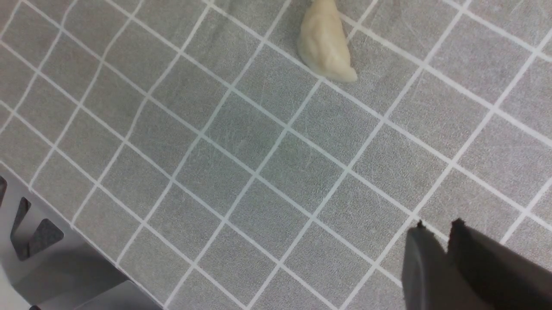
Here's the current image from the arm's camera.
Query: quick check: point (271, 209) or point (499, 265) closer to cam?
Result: point (499, 265)
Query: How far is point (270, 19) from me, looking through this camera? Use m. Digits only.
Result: 0.267
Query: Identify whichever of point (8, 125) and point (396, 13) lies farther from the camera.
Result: point (8, 125)
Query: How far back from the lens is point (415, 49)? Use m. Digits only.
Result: 0.245
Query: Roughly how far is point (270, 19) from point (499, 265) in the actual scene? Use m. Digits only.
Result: 0.223
